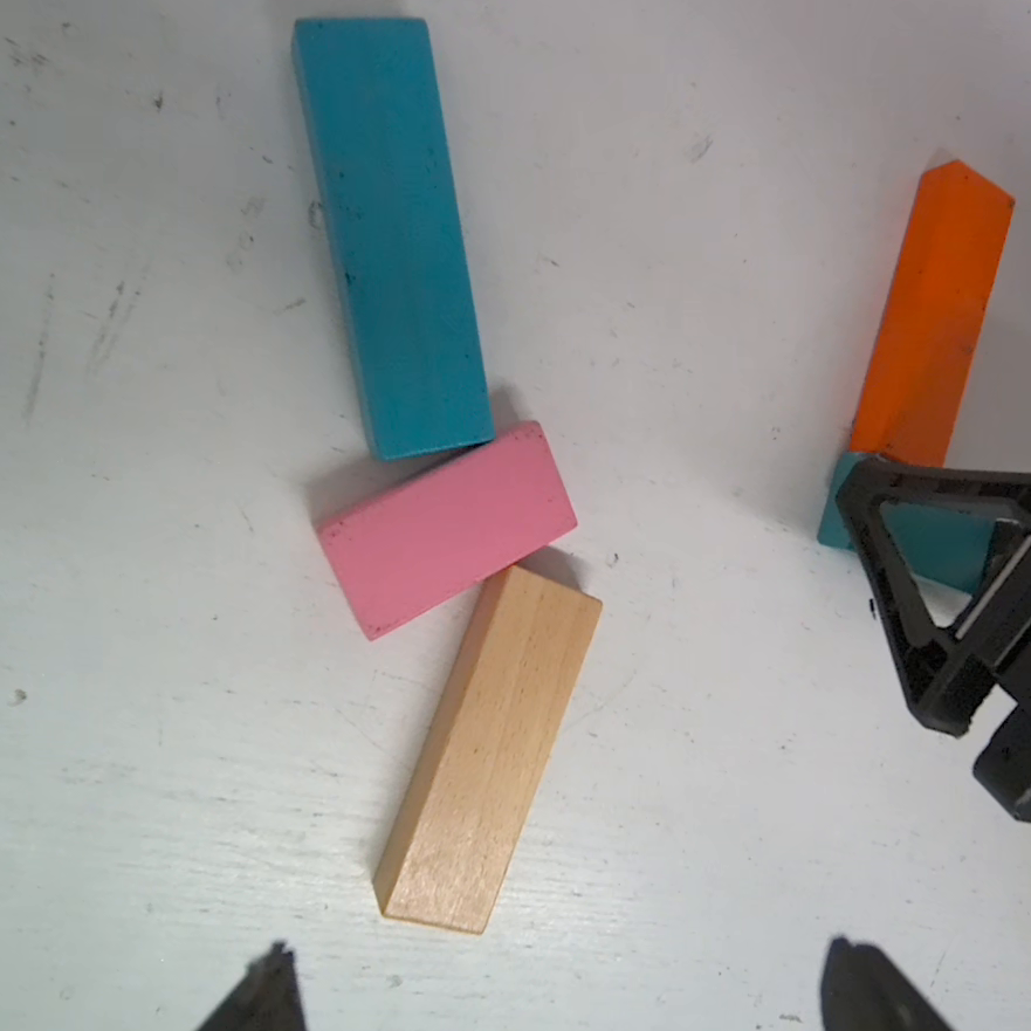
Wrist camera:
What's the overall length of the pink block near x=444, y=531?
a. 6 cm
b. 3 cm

a. 6 cm

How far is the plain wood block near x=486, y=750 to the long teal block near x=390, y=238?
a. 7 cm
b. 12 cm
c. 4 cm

b. 12 cm

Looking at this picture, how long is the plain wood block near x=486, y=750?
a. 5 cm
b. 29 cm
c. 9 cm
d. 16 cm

c. 9 cm

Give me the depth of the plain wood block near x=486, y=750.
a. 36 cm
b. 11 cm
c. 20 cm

c. 20 cm

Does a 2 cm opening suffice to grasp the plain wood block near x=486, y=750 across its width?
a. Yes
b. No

b. No

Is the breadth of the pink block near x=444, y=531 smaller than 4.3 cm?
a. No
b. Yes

b. Yes

